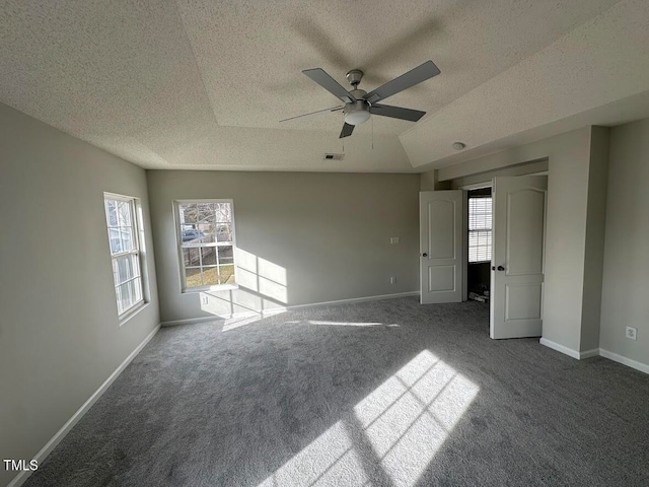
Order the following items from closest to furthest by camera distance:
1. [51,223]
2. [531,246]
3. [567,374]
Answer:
[51,223] < [567,374] < [531,246]

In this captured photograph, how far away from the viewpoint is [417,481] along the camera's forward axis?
150 centimetres

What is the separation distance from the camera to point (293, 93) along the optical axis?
233 cm

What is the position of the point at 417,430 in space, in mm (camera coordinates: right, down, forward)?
(660, 1331, 1863)

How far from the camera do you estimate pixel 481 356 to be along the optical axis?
280 centimetres

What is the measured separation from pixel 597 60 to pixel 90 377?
15.0 ft

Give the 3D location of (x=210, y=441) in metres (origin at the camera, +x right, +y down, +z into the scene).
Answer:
(-0.80, 1.39, 1.84)

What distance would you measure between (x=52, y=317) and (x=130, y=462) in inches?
45.5

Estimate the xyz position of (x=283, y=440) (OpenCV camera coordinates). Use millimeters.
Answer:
(-285, 1370, 1819)

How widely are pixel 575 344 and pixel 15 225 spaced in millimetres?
4800

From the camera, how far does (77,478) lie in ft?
5.25

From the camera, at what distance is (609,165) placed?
2562 mm

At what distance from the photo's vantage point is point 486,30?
1.67 metres

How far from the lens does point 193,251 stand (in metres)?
4.16

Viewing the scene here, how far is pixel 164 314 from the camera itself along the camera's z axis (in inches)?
157

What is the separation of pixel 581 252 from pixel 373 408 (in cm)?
253

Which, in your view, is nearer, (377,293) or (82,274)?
(82,274)

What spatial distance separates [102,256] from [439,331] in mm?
3965

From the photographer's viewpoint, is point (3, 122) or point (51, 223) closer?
point (3, 122)

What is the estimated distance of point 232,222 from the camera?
418cm

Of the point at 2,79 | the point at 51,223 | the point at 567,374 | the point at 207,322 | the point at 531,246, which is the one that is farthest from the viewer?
the point at 207,322

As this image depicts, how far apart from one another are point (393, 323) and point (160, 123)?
3.67 meters
